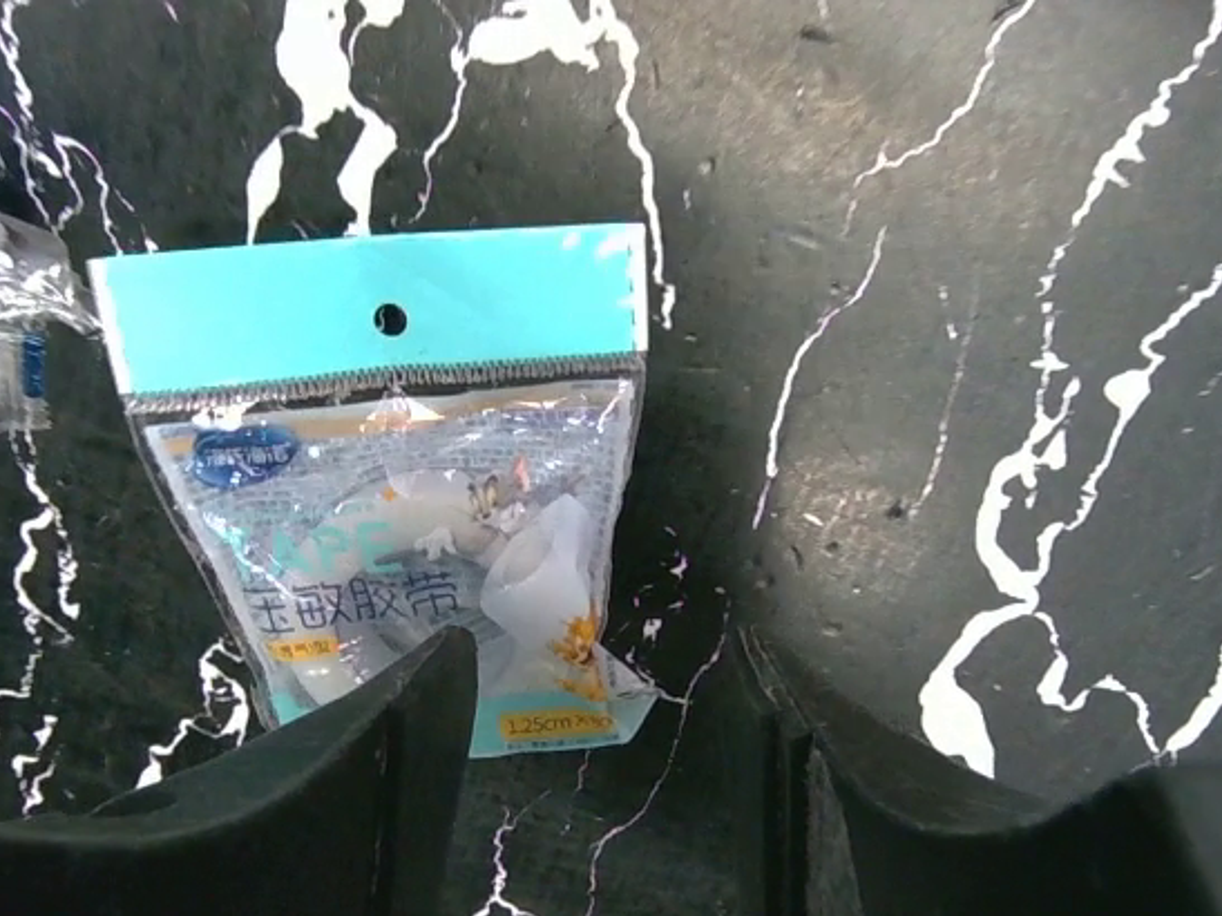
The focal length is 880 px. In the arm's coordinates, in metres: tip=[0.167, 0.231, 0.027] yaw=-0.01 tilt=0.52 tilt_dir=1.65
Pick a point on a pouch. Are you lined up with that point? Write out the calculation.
Pouch: pixel (409, 492)
Going straight down, the gripper lands at: (597, 643)
Offset right in the picture ~ -0.030 m
Offset up in the picture ~ 0.026 m
Picture right, in the arm's axes = (cos(yaw), sin(yaw)) = (cos(-0.01), sin(-0.01)) = (1.000, -0.010)
Picture up, in the arm's axes = (-sin(yaw), cos(yaw)) = (0.010, 1.000)
Move = offset right * picture right + offset up * picture up = -0.030 * (1.000, -0.010) + 0.026 * (0.010, 1.000) = (-0.030, 0.026) m
Target = tip + move = (0.167, 0.231) + (-0.030, 0.026) = (0.137, 0.257) m
Length of the move = sqrt((-0.030)**2 + 0.026**2) = 0.040 m
Lined up (within 0.02 m)? 0.040 >= 0.02, so no
